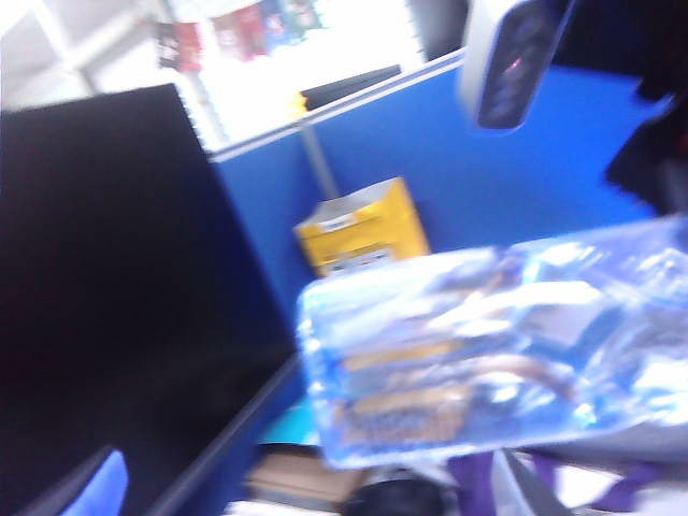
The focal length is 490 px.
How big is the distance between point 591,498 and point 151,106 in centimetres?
59.6

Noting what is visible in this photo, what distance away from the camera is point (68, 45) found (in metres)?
2.37

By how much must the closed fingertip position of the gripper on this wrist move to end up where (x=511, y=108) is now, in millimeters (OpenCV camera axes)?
(74, -100, 105)

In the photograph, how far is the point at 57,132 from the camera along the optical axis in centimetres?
42.8

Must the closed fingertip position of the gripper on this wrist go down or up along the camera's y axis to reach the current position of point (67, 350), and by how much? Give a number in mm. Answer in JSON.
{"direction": "down", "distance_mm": 38}

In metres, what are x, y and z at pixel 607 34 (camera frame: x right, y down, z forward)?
(0.099, -0.088, 0.191)

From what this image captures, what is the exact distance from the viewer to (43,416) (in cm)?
38.4

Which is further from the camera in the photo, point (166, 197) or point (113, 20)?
point (113, 20)

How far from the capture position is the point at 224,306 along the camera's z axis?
1.828ft

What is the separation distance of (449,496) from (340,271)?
1.361ft

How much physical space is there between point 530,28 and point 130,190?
415mm

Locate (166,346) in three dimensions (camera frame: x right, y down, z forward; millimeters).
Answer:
(-185, 87, 485)

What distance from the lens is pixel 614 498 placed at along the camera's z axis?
18.58 inches

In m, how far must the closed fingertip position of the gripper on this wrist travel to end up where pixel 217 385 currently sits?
0.47

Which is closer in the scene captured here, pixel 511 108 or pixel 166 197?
pixel 511 108

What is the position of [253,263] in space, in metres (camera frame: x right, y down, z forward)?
(-0.125, 0.006, 0.608)

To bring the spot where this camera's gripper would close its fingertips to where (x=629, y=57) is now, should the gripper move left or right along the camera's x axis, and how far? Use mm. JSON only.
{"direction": "right", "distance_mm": 119}

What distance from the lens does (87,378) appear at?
0.42 meters

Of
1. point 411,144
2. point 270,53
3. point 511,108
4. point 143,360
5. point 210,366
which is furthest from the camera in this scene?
point 270,53

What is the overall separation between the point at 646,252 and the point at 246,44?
7.801 feet

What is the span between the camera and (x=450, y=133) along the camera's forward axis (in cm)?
78.8

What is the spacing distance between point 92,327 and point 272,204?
0.41 meters

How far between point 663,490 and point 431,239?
52.1 centimetres

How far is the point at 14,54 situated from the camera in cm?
241.7

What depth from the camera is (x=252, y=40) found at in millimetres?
2218

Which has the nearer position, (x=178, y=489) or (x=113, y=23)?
(x=178, y=489)

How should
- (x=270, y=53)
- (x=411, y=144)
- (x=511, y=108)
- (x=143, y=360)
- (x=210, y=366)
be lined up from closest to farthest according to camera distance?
(x=511, y=108) → (x=143, y=360) → (x=210, y=366) → (x=411, y=144) → (x=270, y=53)
